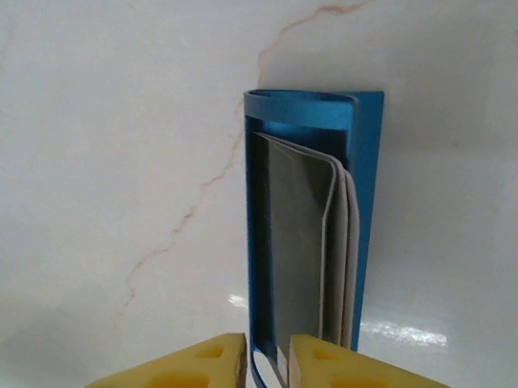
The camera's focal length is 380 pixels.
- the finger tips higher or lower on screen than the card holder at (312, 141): Lower.
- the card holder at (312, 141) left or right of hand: Right.
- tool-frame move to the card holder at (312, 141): 1.3 cm to the right; 4.2 cm up; 4.0 cm forward.
